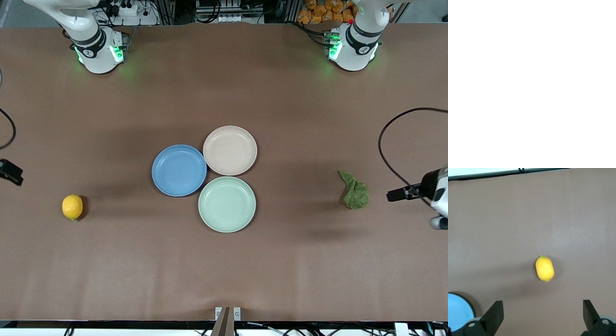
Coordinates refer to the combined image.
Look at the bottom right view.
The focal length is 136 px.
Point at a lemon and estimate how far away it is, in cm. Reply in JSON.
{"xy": [544, 268], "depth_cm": 43.6}
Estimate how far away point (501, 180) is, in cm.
49.4
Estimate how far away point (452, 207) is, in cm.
49.1
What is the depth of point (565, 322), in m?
0.51
